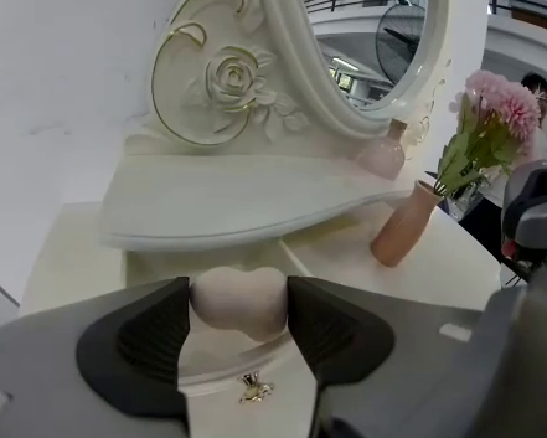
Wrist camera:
Identify the one closer to the camera: the pale pink makeup sponge seen at (x=238, y=309) or the curved cream shelf seen at (x=246, y=206).
Options: the curved cream shelf | the pale pink makeup sponge
Answer: the pale pink makeup sponge
I'd like the distance from the camera to pixel (x=83, y=50).
Options: 14 cm | 8 cm | 3 cm | 5 cm
Answer: 8 cm
What's the straight distance from pixel (x=122, y=168) over to the curved cream shelf seen at (x=246, y=206)?
Options: 21 cm | 10 cm | 14 cm
Answer: 14 cm
Would you say the slim pink vase seen at (x=402, y=230) lies more than 60 cm from where the camera is?
Options: Yes | No
Answer: No
